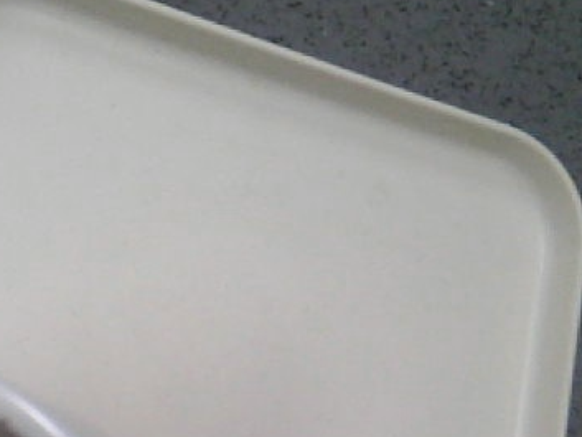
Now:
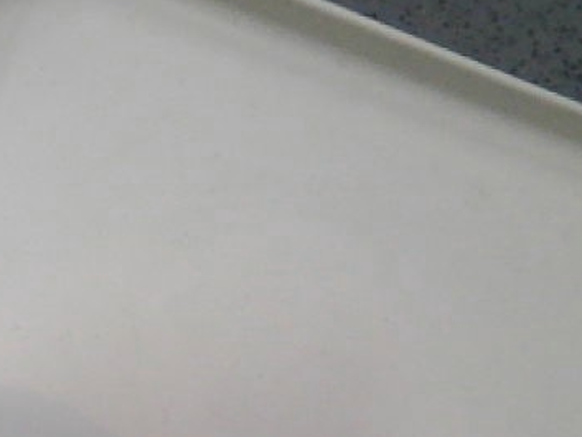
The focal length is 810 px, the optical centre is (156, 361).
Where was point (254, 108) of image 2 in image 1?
[178, 124]
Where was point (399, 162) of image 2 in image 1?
[309, 168]
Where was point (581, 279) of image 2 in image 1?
[471, 265]
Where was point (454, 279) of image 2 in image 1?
[361, 269]
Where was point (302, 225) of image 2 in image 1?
[225, 226]
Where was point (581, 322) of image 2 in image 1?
[473, 302]
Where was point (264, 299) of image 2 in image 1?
[195, 293]
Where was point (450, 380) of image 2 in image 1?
[362, 358]
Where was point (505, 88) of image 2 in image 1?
[397, 99]
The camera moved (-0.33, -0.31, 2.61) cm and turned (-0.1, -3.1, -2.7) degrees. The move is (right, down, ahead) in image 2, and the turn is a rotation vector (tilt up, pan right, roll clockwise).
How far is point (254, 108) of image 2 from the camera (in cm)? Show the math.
Match in image 1: (178, 124)
Lens distortion: small
With the camera's turn undone = (178, 124) rotated by (0.1, 3.1, 2.7) degrees = (233, 124)
Parallax in x = 233 - 254 = -21 px
Pixels from centre = 233 - 156 = 77 px
Depth = (focal length * move right - pixels from centre * move ahead) / parallax = (810 * (-0.33) - 77 * 2.61) / (-21) = (-267.3 - 200.97) / (-21) = -468.27 / (-21) = 22.3 cm
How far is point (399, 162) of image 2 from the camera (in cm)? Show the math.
Match in image 1: (309, 168)
Lens distortion: small
With the camera's turn undone = (309, 168) rotated by (0.1, 3.1, 2.7) degrees = (364, 173)
Parallax in x = 364 - 399 = -35 px
Pixels from centre = 364 - 156 = 208 px
Depth = (focal length * move right - pixels from centre * move ahead) / parallax = (810 * (-0.33) - 208 * 2.61) / (-35) = (-267.3 - 542.88) / (-35) = -810.18 / (-35) = 23.1 cm
